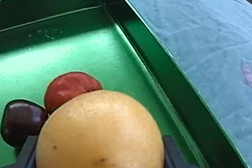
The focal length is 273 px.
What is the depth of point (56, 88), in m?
0.155
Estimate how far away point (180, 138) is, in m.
0.156
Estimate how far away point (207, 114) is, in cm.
13.4
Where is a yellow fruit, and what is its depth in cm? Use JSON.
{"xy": [98, 154], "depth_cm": 8.5}
